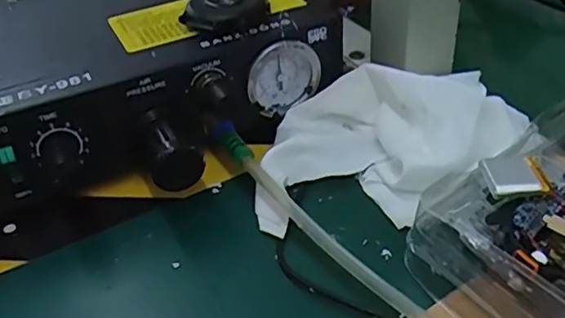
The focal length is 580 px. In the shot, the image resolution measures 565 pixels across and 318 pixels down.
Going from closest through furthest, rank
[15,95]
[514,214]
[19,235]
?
[514,214]
[15,95]
[19,235]

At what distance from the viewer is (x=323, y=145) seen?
319 mm

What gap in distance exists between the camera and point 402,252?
0.268m

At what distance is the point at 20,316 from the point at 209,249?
0.087m

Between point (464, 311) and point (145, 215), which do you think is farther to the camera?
point (145, 215)

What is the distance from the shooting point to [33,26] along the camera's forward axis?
38.6 centimetres

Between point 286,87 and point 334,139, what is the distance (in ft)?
0.145

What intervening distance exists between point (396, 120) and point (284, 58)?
72mm

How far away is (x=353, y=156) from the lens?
0.318 metres

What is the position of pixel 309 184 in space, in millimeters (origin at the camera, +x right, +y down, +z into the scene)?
(14, 14, 306)

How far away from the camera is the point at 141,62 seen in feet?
0.988

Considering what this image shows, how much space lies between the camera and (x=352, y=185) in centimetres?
30.6

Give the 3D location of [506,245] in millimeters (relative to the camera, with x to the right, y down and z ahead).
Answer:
(85, 33, 221)

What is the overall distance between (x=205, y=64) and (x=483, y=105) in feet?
0.486

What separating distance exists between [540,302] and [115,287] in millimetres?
179

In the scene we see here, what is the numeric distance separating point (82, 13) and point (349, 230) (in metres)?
0.275

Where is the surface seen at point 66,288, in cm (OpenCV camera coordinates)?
(-9.9, 5.9, 26.6)

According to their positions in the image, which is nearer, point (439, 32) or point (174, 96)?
point (174, 96)

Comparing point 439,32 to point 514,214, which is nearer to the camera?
point 514,214

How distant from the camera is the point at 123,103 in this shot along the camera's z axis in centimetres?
29.3

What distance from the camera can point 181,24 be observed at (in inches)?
13.13

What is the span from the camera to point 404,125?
31.4cm

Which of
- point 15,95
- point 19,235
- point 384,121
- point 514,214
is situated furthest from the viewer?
point 384,121
